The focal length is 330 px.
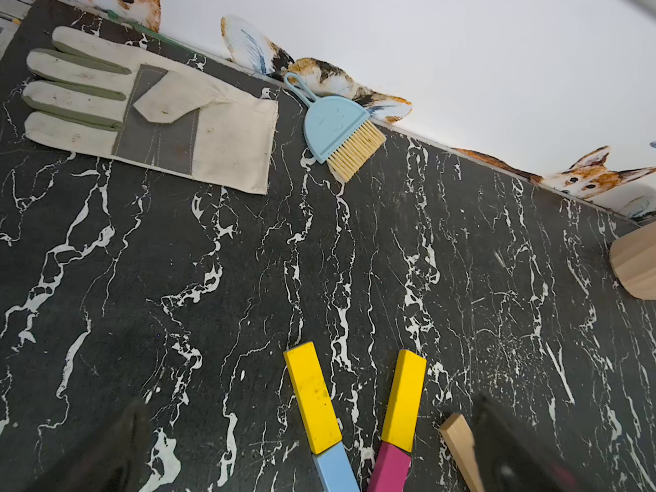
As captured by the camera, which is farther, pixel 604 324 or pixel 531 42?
pixel 604 324

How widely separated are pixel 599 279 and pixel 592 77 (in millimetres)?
319

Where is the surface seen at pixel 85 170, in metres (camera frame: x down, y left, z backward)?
(-0.069, 0.237, -0.308)

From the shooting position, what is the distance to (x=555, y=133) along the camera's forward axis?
533 mm

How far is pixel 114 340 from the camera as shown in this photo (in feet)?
0.927

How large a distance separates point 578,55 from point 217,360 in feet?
1.770

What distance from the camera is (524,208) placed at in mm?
569

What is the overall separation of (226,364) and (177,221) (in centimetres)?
14.2

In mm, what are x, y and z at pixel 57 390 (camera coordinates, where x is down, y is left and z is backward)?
(107, 216, -258)

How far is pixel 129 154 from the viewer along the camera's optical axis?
0.325m

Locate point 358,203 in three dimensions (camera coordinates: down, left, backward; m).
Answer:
(-0.052, -0.037, -0.430)

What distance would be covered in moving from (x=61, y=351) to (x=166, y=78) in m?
0.277

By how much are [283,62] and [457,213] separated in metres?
0.323

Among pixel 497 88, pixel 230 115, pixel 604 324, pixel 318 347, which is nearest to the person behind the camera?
pixel 318 347

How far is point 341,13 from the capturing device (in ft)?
1.254

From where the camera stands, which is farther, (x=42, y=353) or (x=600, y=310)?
(x=600, y=310)

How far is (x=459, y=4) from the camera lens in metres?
0.370

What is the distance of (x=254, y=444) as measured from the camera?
1.007 feet

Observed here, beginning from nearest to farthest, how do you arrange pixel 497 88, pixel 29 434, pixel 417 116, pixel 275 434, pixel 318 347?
pixel 29 434 < pixel 275 434 < pixel 318 347 < pixel 497 88 < pixel 417 116

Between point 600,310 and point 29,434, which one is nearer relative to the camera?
point 29,434

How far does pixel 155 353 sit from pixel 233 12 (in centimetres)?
36.9

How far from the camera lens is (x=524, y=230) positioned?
0.550m

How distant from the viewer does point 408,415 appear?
36.0 centimetres
